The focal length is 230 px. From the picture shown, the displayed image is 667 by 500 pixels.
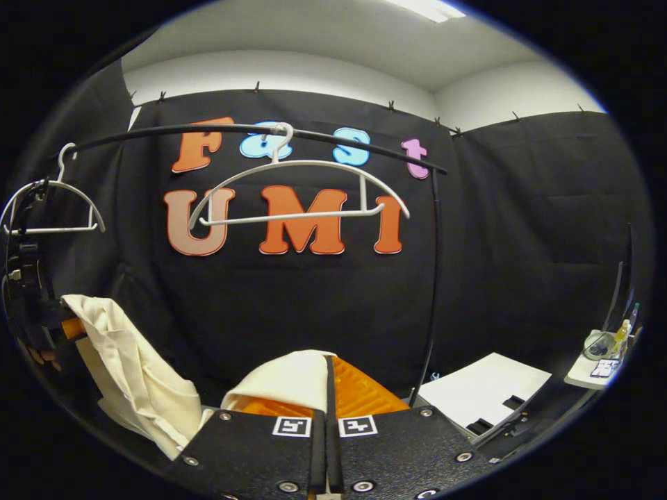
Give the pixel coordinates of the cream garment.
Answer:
[132, 375]

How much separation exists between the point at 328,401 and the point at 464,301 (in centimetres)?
148.5

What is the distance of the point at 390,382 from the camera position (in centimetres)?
104.7

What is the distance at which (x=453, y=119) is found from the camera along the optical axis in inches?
71.83

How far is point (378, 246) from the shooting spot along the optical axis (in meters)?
1.057

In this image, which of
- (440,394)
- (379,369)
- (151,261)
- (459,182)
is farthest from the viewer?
(459,182)

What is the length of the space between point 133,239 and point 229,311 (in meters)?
0.590

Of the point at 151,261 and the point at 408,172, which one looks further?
the point at 408,172

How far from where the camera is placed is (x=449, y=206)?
128.4 centimetres

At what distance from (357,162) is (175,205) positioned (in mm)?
902

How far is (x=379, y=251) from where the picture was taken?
1.056 meters

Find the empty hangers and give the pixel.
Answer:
(299, 191)

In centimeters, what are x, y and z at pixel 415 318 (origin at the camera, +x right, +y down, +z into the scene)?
(44.9, 41.8, 110.1)

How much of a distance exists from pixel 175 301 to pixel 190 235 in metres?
0.346

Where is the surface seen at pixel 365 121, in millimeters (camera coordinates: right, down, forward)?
(203, -867, 1102)

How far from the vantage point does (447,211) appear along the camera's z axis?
4.180 feet

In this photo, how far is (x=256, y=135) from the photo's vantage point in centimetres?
86.4

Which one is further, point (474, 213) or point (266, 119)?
point (474, 213)

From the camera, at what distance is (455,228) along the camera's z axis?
4.231 ft
